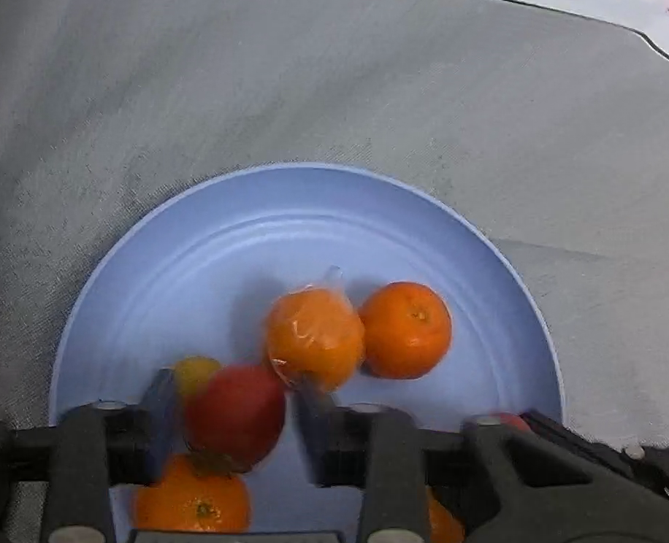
Query: How far is the light blue plate located at x=255, y=261 from where the picture was taken?
Result: ~217 mm
Query: Locate a blurred red tomato with one point.
Result: x=237, y=414
